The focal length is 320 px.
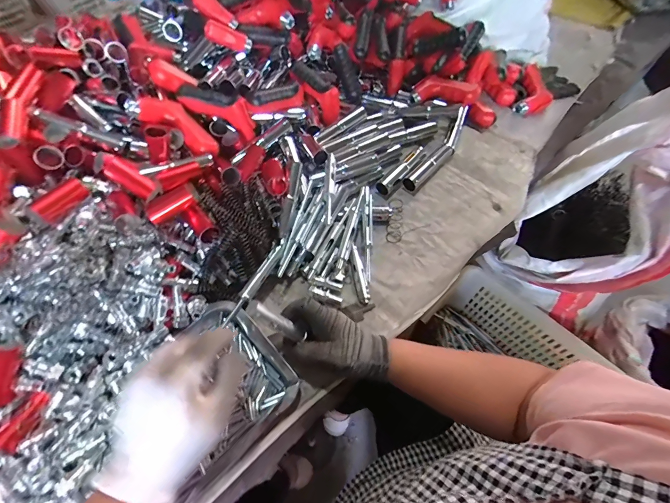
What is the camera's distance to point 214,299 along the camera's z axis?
1.521 ft

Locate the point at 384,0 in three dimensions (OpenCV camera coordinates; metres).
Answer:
(0.106, -0.539, 0.695)

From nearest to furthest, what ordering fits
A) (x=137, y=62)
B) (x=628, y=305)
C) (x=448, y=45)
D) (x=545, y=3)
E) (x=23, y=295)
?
(x=23, y=295) < (x=137, y=62) < (x=448, y=45) < (x=545, y=3) < (x=628, y=305)

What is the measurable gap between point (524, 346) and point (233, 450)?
32.49 inches

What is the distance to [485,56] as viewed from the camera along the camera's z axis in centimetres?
71.5

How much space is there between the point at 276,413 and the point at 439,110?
2.015 ft

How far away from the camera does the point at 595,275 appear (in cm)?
59.9

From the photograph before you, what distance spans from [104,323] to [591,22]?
1.36m

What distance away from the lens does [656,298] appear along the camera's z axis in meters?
0.88

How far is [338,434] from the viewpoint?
88.9cm

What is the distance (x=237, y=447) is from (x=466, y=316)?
81.8cm

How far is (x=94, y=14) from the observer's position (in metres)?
0.86

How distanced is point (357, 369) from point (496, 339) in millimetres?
766

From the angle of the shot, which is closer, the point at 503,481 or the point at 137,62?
the point at 503,481

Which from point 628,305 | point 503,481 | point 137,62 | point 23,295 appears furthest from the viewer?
point 628,305

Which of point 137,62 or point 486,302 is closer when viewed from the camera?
point 137,62

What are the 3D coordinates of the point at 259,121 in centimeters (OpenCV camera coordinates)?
(-14.5, -24.7, 61.7)

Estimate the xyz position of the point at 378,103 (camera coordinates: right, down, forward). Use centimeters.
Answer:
(9.6, -32.1, 70.3)

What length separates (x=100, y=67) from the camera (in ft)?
1.77

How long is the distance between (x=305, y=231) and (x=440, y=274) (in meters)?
0.22

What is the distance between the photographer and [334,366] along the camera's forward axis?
14.39 inches

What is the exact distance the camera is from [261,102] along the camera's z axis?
0.54m

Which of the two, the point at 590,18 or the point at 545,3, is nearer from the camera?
the point at 545,3
